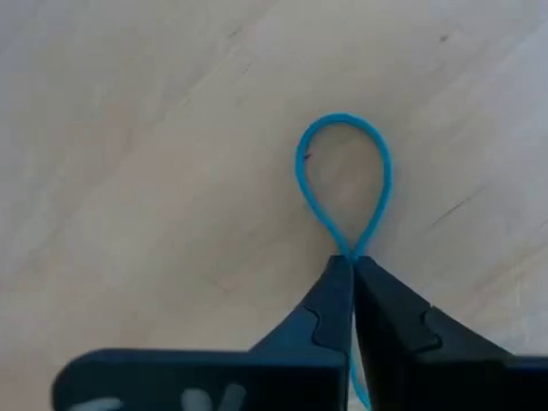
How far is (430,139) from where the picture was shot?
3.60 inches

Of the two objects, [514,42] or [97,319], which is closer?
[514,42]

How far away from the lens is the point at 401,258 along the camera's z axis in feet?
0.319

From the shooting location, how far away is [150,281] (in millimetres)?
110

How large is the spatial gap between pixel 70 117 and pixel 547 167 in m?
0.127

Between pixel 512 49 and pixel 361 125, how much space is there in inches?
1.59

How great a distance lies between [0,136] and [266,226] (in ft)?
0.261

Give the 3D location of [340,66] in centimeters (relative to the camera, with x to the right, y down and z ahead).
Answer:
(1.7, -3.5, 9.3)

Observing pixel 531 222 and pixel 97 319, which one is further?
pixel 97 319

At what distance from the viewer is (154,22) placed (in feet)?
0.324

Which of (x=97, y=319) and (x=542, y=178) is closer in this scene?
(x=542, y=178)

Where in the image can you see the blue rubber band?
[344,171]

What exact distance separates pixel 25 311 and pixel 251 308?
2.77 inches

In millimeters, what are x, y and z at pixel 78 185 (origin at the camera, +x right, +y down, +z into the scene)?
(-55, -6, 109)

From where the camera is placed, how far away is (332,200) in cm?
9.8

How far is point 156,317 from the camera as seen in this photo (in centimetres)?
11.2

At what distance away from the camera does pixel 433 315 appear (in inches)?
2.63

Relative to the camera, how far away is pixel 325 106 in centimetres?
9.5
